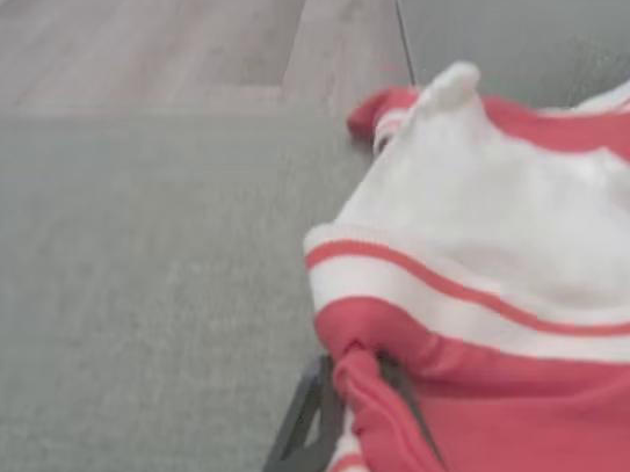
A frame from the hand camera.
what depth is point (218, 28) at 1309 millimeters
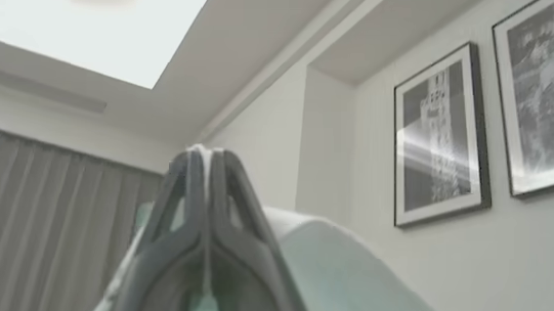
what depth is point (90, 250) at 3544 millimeters
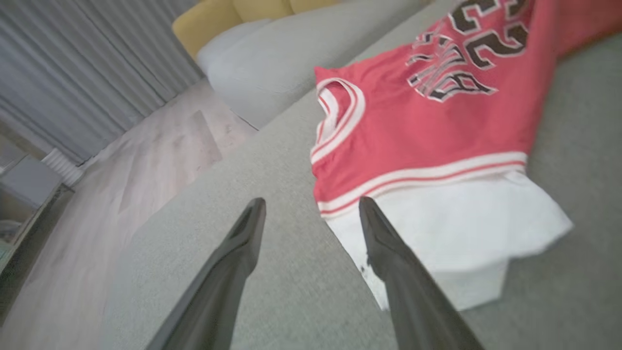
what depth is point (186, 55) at 3010 millimeters
